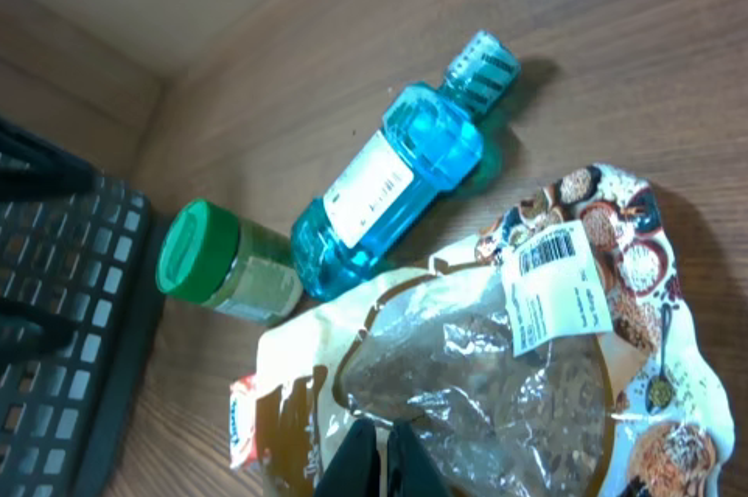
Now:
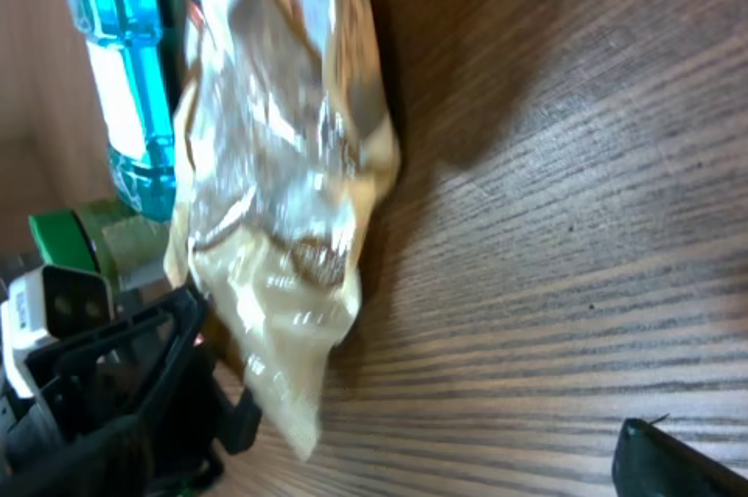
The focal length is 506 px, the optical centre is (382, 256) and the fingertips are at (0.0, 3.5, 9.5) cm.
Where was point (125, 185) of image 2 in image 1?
[312, 248]
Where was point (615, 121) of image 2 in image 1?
out of view
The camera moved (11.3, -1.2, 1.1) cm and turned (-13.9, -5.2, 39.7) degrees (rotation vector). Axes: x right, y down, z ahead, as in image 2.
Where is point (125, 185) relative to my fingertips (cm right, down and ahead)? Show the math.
Match in image 1: (312, 248)
Lens distortion: small
Corrected for the turn = (312, 248) rotated by (13.9, 5.2, -39.7) degrees = (324, 165)
Parallax in x = 324 - 125 = 199 px
Pixels from centre = 324 - 382 = -58 px
Depth = (focal length · move right - pixels from centre · move ahead) / parallax = (506 · 11.3 - (-58) · 1.1) / 199 = (5717.8 - (-63.8)) / 199 = 5781.6 / 199 = 29.1 cm
Right of the camera ≈ -15.0 cm
Down from the camera ≈ -4.1 cm
Offset = (right, down, depth) - fingertips = (-15.0, -4.1, 29.1) - (0.0, 3.5, 9.5) = (-15.0, -7.6, 19.6) cm
Would closing now pinch that exact spot? no
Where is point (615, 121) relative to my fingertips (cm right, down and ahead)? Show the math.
Match in image 1: out of view, so can't triangulate
Depth by eye ≈ 10.4 cm
Right of the camera = (x - centre x) · depth / focal length = (615 - 382) · 10.4 / 506 = 4.8 cm
Down from the camera = (y - centre y) · depth / focal length = (121 - 256) · 10.4 / 506 = -2.8 cm
Offset = (right, down, depth) - fingertips = (4.8, -2.8, 10.4) - (0.0, 3.5, 9.5) = (4.8, -6.3, 0.9) cm
Would closing now pinch that exact spot? no
